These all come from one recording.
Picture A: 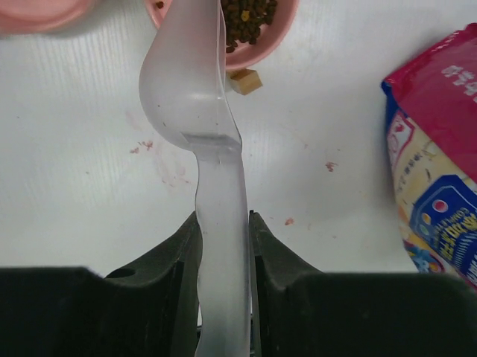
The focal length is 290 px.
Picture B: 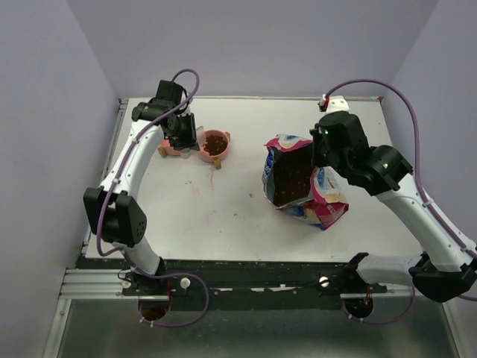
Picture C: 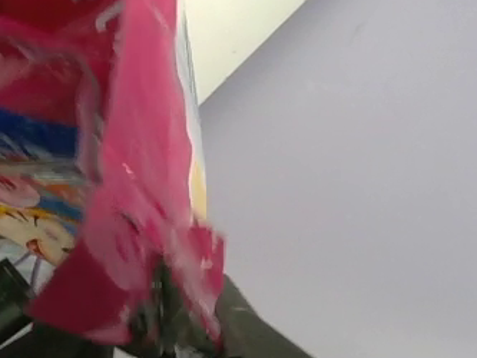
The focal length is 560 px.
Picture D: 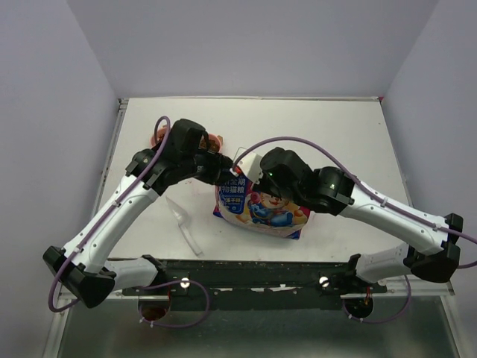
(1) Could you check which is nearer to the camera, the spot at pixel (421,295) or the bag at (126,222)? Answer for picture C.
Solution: bag at (126,222)
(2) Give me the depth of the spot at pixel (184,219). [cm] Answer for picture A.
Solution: 35.4
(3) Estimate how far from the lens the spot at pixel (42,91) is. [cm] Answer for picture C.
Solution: 10.3
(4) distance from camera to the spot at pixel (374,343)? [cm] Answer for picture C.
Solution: 75.1
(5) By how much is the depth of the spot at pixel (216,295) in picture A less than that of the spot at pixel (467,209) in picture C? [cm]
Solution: 62.6
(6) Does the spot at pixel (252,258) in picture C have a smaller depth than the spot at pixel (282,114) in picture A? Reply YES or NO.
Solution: NO
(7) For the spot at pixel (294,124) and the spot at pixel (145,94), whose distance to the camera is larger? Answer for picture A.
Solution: spot at pixel (294,124)
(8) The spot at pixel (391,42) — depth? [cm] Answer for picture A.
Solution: 33.6
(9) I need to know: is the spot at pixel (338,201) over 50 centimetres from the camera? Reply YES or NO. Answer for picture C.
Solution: YES
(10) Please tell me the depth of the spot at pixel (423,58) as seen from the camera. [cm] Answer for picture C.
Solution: 80.8
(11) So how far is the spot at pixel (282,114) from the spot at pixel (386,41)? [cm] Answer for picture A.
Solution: 14.7
